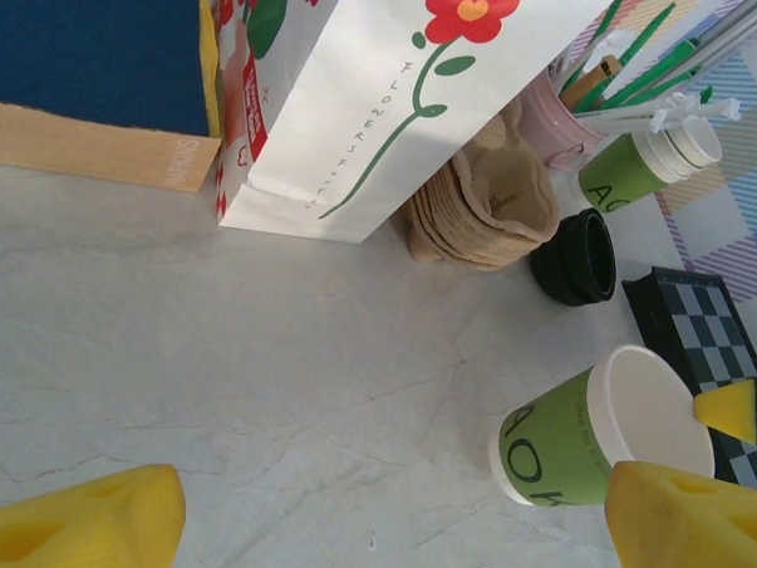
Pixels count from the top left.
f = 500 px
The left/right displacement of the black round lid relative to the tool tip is 173 mm right.
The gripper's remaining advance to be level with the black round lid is 361 mm.
